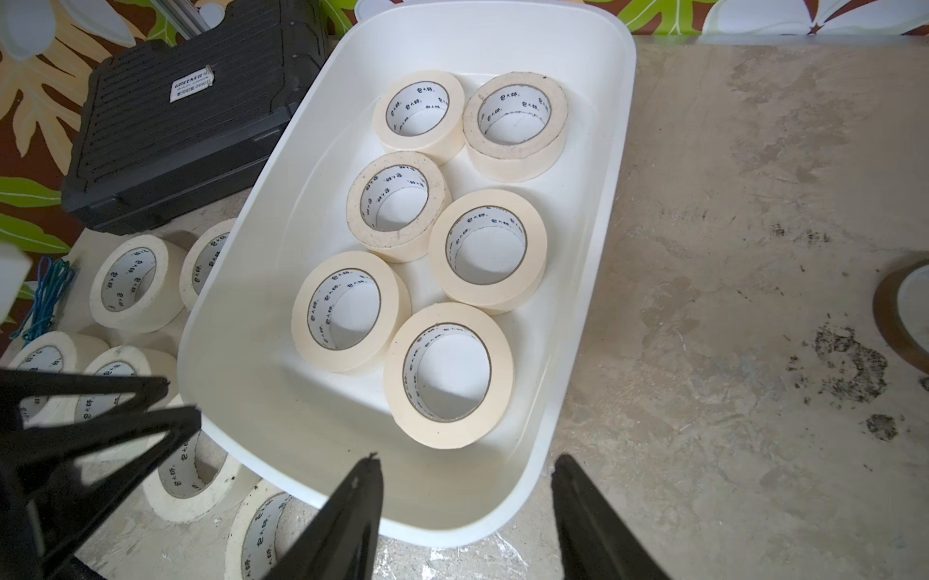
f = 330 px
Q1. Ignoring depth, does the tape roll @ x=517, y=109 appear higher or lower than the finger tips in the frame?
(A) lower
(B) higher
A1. B

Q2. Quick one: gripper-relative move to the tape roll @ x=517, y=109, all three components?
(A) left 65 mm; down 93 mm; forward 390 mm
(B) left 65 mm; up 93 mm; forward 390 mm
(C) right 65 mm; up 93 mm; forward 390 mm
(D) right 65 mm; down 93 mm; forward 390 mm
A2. C

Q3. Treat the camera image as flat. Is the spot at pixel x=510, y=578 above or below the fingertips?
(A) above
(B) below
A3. B

